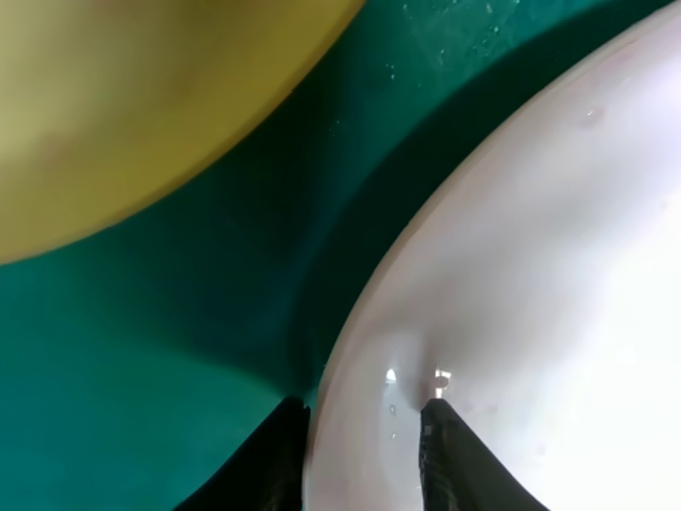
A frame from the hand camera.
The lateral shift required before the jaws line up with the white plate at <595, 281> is 0.047 meters to the right.
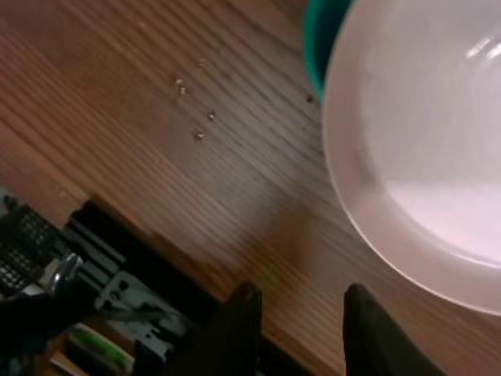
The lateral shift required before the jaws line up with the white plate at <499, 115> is 0.082 meters to the right.
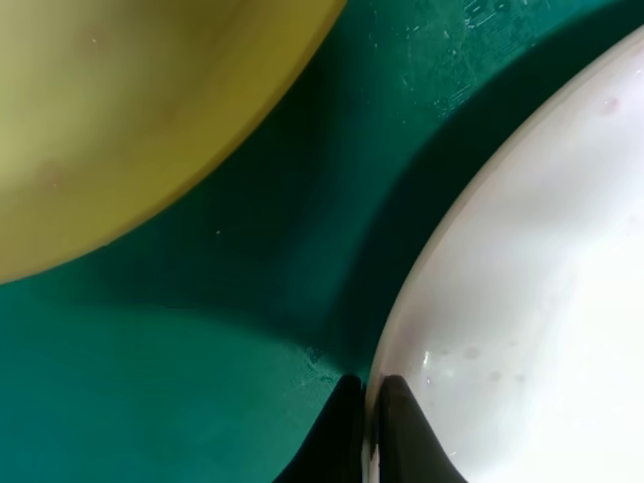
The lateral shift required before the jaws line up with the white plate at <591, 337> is 0.053 meters to the right.
